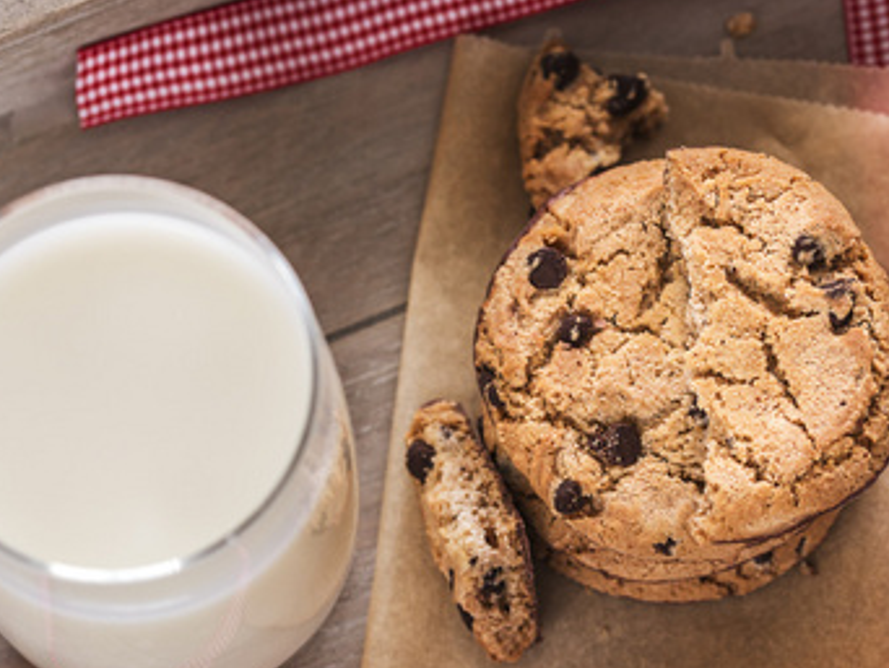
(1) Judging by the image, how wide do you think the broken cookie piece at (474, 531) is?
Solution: Just about 0.8 inches.
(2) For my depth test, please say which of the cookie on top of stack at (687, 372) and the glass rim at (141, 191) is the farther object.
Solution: The cookie on top of stack is farther.
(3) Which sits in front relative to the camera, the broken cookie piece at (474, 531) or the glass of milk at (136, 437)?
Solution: Closer: the glass of milk
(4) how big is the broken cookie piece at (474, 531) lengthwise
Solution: Around 2.3 inches, longest side.
